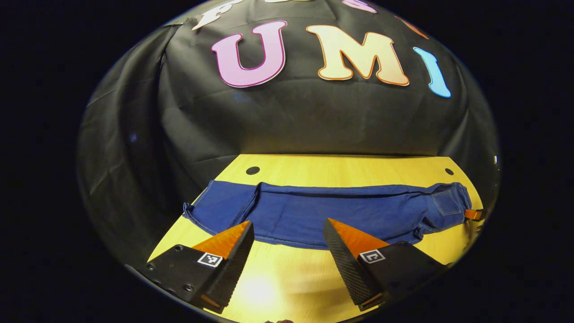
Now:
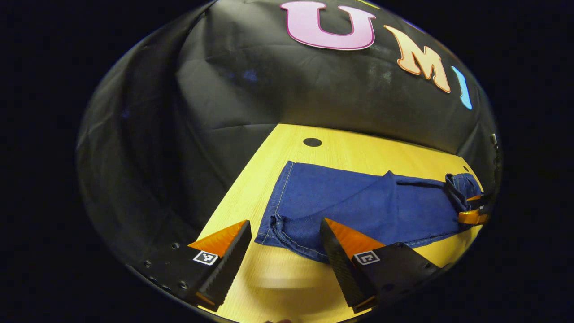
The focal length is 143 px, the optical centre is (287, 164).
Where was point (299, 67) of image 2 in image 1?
[236, 109]
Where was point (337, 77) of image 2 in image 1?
[265, 111]
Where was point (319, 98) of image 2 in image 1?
[258, 131]
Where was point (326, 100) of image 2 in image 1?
[263, 132]
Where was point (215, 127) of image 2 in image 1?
[197, 160]
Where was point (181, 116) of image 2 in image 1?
[173, 153]
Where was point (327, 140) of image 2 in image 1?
[266, 167]
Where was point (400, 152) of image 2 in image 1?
[339, 169]
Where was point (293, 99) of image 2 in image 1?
[240, 135]
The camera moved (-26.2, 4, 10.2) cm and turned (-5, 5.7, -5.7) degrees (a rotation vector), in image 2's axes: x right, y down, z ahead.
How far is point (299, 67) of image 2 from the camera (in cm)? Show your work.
In image 1: (236, 109)
Lens distortion: too large to triangulate
Estimated depth ≈ 35.9 cm
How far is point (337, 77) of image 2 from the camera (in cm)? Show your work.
In image 1: (265, 111)
Lens distortion: too large to triangulate
Estimated depth ≈ 35.5 cm
